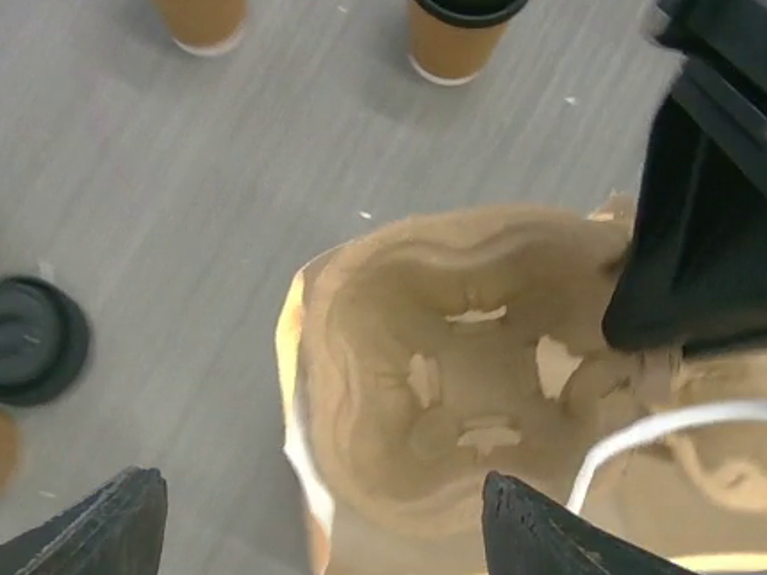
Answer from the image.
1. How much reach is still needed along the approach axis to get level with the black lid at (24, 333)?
0.251 m forward.
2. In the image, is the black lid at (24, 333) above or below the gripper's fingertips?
Above.
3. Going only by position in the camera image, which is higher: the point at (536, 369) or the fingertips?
The point at (536, 369).
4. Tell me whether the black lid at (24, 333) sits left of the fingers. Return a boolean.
True
